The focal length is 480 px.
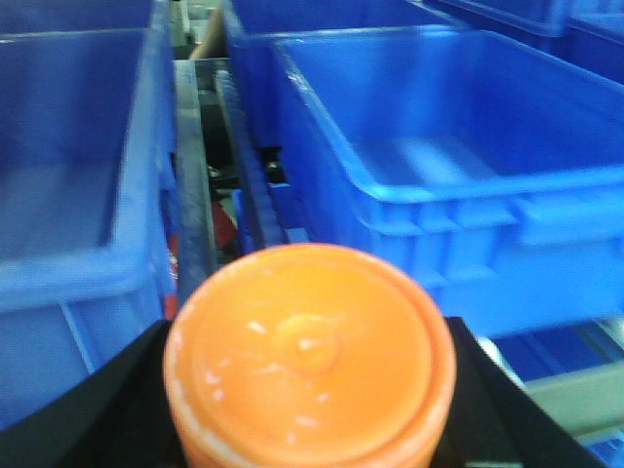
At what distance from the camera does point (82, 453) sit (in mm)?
68

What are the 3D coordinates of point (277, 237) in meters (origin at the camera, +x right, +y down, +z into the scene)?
(-0.025, 0.029, 0.540)

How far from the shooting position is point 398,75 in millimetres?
679

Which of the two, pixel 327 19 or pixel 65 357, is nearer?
pixel 65 357

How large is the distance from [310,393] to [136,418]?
32 mm

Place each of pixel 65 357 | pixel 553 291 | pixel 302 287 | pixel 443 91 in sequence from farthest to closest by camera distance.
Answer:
pixel 443 91 → pixel 553 291 → pixel 65 357 → pixel 302 287

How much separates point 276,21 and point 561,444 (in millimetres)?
1021

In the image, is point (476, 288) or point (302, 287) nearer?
point (302, 287)

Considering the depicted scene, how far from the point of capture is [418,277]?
34.7cm

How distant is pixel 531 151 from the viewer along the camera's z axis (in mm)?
602

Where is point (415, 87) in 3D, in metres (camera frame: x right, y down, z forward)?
(0.170, -0.181, 0.697)

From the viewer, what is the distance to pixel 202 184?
59.2cm

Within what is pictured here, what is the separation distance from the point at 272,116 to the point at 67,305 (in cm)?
44.8

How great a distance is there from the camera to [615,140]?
477 millimetres

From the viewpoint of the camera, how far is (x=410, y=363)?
0.264 feet

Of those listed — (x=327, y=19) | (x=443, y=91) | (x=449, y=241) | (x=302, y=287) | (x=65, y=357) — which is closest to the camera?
(x=302, y=287)

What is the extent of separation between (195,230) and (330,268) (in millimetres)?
434

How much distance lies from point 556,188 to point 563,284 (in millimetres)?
101

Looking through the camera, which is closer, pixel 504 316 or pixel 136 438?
pixel 136 438

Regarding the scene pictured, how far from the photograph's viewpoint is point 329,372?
3.13 inches

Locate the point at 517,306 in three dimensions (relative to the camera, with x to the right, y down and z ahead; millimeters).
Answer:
(177, 77, 390)

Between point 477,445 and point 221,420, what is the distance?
39 millimetres

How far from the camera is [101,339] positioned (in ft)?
0.866
